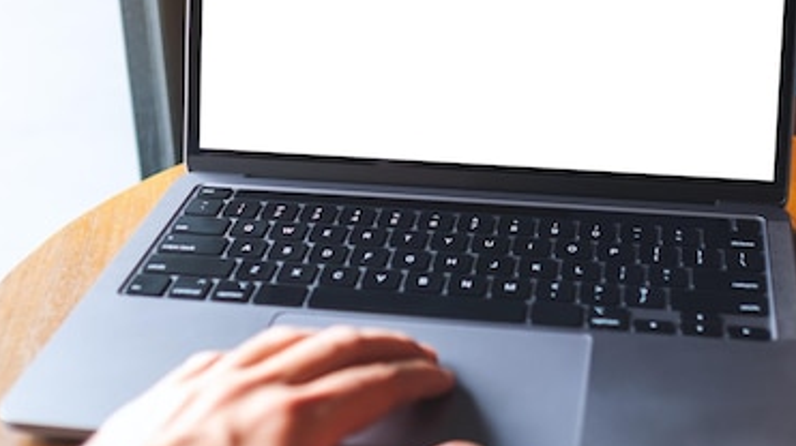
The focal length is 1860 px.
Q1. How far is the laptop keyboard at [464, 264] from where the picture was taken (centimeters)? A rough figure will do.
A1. 83 cm

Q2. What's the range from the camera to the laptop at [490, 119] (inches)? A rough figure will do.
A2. 35 in

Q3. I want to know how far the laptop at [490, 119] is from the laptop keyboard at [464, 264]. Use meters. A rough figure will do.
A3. 0.09 m

